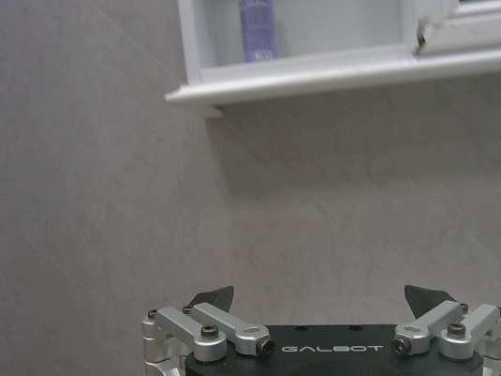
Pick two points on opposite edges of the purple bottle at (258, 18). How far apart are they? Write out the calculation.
Physical size ≈ 4.4 cm
Edges: (240, 21), (274, 17)
Apparent size = √((274 - 240)² + (21 - 17)²) = 34 px
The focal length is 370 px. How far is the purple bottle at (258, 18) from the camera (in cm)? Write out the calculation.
Distance from the camera = focal length × physical size / apparent size = 370 × 4.4 / 34 = 47.9 cm
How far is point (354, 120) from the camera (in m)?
0.531
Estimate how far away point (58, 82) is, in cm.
56.0
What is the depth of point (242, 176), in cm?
54.9
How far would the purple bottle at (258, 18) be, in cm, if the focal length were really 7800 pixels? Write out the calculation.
Distance from the camera = focal length × physical size / apparent size = 7800 × 4.4 / 34 = 1009.4 cm
